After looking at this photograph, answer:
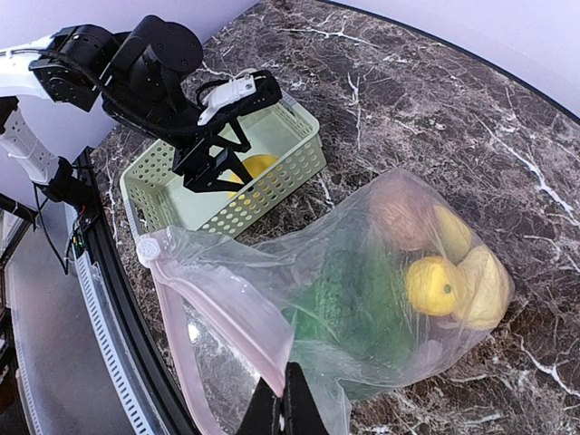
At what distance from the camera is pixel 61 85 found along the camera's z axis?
0.764 feet

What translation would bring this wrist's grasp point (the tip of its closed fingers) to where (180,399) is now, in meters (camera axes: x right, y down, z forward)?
(-0.144, 0.206, 0.282)

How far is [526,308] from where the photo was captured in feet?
0.876

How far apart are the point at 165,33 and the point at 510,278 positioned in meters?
0.430

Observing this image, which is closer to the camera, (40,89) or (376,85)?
(40,89)

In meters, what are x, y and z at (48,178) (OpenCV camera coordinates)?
(-0.475, -0.080, 0.507)

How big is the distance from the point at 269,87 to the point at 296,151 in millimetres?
95

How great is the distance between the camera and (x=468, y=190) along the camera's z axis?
34.5 cm

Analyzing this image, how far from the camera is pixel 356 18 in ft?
1.813

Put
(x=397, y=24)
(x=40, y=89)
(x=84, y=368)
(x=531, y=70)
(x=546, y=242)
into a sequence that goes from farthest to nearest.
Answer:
(x=397, y=24)
(x=84, y=368)
(x=531, y=70)
(x=546, y=242)
(x=40, y=89)

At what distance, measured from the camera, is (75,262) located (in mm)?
579

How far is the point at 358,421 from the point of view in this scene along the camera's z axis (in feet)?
0.958

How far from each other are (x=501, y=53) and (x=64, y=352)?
3.277 ft

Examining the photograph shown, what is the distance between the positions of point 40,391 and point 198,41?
2.557 ft

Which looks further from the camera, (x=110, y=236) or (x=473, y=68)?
(x=110, y=236)

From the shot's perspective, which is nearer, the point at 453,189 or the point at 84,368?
the point at 453,189

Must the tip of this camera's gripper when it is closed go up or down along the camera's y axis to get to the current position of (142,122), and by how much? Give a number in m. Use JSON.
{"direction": "up", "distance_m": 0.152}

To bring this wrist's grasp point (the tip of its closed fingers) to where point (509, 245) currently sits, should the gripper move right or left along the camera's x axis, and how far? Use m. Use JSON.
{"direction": "right", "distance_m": 0.272}

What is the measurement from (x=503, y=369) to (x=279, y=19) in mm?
800

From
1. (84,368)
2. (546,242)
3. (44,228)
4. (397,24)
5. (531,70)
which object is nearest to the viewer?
(546,242)

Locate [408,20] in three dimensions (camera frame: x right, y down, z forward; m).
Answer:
(0.255, -0.399, 0.503)

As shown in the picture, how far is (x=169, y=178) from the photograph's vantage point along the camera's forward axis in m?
0.540

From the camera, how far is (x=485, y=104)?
1.235 feet

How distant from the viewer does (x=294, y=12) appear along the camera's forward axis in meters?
0.643

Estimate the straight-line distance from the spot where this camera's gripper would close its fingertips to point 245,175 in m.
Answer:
0.292

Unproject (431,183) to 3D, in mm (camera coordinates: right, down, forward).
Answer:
(194, -45, 368)

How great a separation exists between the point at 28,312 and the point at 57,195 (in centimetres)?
35.2
